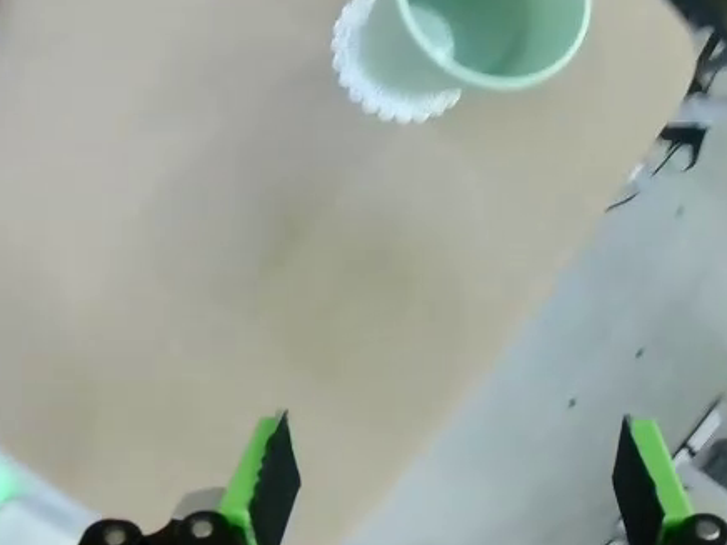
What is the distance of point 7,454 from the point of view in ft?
1.28

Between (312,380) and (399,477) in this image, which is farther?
(399,477)

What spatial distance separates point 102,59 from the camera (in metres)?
0.35

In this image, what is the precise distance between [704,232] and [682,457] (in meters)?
0.75

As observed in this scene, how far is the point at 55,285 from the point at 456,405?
0.983 feet

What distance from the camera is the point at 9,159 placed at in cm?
35.1

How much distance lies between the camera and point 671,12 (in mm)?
410

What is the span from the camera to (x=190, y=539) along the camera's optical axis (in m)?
0.10

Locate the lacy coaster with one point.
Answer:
(371, 85)

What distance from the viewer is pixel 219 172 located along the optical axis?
37.8cm

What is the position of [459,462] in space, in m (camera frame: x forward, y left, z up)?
(1.569, -0.254, -0.520)

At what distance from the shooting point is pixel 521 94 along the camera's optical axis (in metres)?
0.40

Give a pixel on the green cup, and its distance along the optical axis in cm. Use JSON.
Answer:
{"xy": [481, 0], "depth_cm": 33.6}

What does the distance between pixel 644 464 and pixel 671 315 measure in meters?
1.72

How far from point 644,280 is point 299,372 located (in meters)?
1.42

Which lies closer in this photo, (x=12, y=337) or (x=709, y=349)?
(x=12, y=337)

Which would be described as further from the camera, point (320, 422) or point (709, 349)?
point (709, 349)

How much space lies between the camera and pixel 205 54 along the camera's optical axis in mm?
361

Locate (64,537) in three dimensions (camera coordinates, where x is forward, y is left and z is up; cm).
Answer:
(52.0, 31.0, -26.8)
